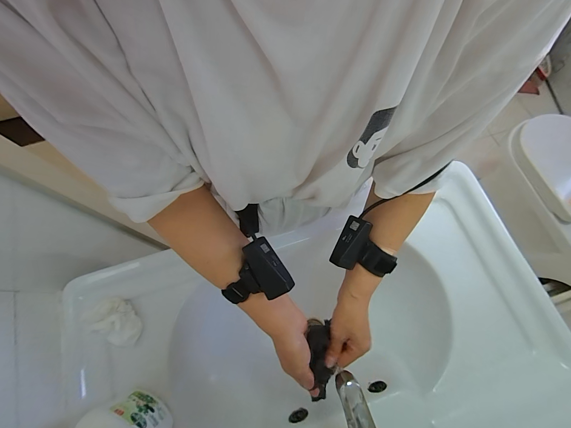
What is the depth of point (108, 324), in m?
0.438
